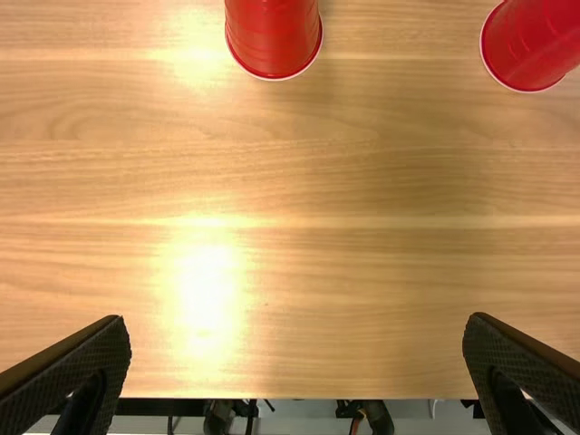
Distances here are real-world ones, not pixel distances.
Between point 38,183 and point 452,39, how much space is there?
1.419 feet

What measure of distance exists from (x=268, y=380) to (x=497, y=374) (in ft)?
1.058

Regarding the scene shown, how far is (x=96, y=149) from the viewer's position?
34.5cm

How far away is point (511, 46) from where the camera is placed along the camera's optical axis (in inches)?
12.46

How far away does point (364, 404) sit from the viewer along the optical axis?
1.229 ft

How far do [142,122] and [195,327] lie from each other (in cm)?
20.9

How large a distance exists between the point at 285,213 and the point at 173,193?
111 millimetres

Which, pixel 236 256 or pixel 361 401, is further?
pixel 361 401

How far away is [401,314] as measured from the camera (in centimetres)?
35.5

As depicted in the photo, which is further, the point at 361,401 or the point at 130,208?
the point at 361,401

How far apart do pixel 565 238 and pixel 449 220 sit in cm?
12.2

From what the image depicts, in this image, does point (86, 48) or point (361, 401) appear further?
point (361, 401)

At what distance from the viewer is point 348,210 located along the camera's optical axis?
0.351 m

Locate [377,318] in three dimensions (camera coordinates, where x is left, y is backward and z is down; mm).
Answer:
(-85, -355, 103)

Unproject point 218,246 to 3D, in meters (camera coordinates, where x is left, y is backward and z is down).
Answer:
(0.073, -0.350, 0.030)

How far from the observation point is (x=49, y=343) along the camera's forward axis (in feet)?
1.150

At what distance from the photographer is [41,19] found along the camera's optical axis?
13.36 inches

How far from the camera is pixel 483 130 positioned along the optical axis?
35.1 cm

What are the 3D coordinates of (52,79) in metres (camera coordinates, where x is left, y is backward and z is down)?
(0.235, -0.342, -0.133)

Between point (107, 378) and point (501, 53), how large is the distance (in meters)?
0.394

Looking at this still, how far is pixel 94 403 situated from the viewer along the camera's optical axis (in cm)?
6.8
